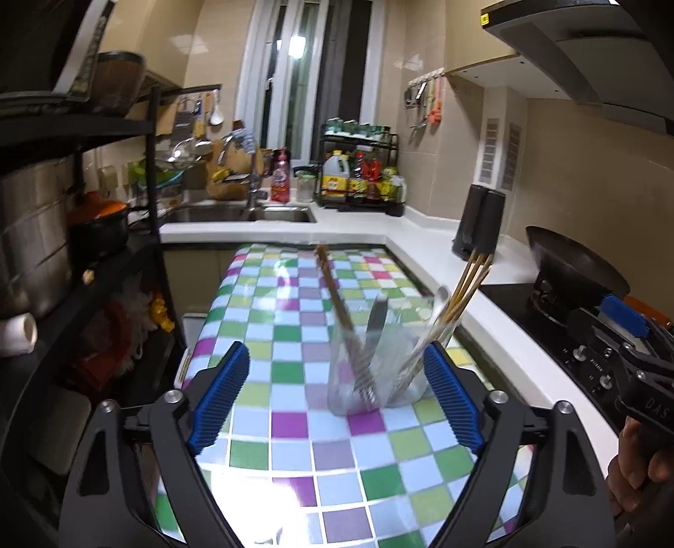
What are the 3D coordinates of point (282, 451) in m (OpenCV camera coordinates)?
(-0.065, 0.212, 0.252)

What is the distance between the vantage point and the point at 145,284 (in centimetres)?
77.4

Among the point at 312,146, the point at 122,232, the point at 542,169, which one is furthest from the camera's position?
the point at 312,146

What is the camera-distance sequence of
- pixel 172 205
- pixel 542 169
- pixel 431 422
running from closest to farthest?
pixel 431 422 → pixel 542 169 → pixel 172 205

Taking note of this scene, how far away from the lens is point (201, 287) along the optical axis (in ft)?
2.809

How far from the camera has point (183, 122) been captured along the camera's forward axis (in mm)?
1002

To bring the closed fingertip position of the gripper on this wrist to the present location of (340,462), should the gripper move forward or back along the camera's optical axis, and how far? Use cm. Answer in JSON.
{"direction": "forward", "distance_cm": 11.8}

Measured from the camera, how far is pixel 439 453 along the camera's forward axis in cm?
25.7

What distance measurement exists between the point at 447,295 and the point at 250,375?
0.297 meters

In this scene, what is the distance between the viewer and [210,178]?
1123mm

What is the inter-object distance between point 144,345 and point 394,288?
872 mm

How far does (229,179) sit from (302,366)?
96.9 centimetres

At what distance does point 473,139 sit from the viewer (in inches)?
35.51

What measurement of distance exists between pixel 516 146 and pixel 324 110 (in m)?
1.012

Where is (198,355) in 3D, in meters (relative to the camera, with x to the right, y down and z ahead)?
(-0.228, 0.133, 0.367)

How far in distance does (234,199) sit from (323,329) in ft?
3.294

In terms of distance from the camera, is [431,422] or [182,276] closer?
[431,422]

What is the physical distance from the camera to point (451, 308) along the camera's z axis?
0.944 ft

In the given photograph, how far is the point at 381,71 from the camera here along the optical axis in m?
1.117

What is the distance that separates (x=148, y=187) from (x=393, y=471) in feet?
2.999

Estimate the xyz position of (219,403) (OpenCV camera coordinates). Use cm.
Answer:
(-4.3, 4.7, 7.8)

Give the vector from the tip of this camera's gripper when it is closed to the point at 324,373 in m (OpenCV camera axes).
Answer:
(-0.020, 0.118, 0.252)

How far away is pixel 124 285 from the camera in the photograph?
703mm

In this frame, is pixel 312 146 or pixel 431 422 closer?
pixel 431 422

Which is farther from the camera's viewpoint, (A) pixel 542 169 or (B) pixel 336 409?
(A) pixel 542 169

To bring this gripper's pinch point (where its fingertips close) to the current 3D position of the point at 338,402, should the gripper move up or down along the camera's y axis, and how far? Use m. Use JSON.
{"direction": "down", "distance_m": 0.132}

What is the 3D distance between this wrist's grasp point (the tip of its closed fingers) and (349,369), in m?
0.170
